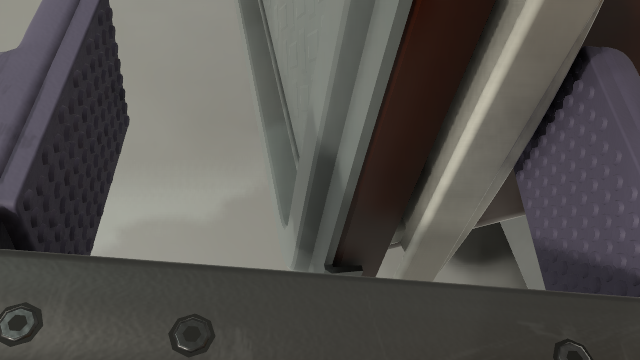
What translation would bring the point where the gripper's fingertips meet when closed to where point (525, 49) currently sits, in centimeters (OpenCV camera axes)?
(3.1, -0.2, -3.0)

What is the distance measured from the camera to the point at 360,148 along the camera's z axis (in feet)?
0.453

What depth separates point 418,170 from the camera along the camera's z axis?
0.493ft

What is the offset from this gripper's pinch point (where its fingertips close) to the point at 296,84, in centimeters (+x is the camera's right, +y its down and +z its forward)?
(-1.3, -1.5, 9.1)

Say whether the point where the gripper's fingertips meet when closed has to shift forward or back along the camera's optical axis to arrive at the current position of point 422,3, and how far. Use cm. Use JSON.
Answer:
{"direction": "back", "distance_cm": 2.1}

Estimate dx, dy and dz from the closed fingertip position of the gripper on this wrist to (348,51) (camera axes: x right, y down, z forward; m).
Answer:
(0.002, -0.008, -0.001)

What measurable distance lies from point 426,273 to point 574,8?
8.9 centimetres

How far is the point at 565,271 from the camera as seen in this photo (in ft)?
0.388

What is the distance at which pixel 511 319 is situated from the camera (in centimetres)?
6.9

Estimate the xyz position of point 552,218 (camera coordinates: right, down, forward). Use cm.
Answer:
(5.0, 0.8, 12.6)

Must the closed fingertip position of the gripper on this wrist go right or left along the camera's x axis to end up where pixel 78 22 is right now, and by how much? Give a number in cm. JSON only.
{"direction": "left", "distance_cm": 4.7}

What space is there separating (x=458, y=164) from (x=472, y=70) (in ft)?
0.074

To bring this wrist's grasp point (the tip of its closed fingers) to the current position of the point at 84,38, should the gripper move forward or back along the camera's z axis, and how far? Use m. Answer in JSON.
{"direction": "back", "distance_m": 0.030}

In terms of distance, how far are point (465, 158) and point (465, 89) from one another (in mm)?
20

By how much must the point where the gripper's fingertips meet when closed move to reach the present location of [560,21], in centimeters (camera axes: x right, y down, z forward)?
(3.6, -0.6, -3.2)

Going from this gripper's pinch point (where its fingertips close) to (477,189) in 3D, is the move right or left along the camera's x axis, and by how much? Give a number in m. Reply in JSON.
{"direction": "right", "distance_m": 0.032}

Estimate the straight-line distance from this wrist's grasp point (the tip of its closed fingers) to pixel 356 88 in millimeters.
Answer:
7

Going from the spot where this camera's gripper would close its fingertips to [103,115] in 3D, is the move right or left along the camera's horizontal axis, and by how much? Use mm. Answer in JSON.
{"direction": "left", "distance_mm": 47}

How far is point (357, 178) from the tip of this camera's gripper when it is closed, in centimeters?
2.8

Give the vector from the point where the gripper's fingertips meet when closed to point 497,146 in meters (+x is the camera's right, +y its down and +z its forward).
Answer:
(0.033, 0.014, -0.007)
